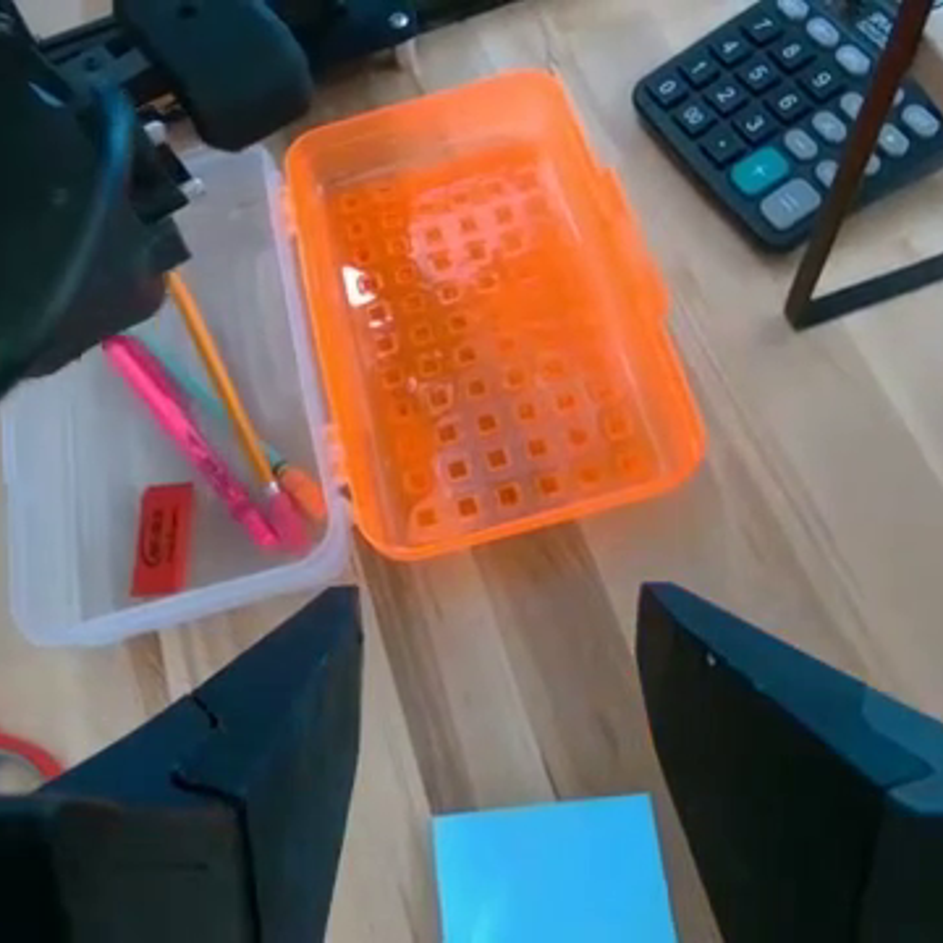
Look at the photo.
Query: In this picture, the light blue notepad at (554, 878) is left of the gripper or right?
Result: I'd say right.
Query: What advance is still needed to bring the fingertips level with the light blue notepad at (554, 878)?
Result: About 12.3 cm, forward only.
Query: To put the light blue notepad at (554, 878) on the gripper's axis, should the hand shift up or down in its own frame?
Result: It's down in the gripper's frame.
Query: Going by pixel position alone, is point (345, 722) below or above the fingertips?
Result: Point (345, 722) appears below the fingertips in the photo.
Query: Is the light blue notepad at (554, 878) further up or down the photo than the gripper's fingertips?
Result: In the photo, the light blue notepad at (554, 878) appears further down.
